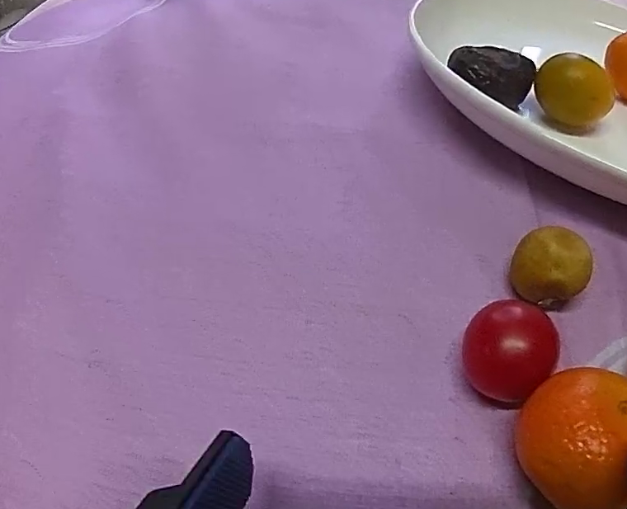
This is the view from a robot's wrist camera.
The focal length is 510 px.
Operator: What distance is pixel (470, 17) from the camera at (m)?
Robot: 0.296 meters
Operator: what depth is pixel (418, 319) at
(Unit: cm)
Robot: 16.6 centimeters
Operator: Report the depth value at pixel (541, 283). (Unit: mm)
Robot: 155 millimeters
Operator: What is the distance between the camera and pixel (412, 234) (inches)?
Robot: 7.5 inches
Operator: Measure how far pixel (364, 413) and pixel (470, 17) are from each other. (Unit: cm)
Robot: 26.6 centimeters
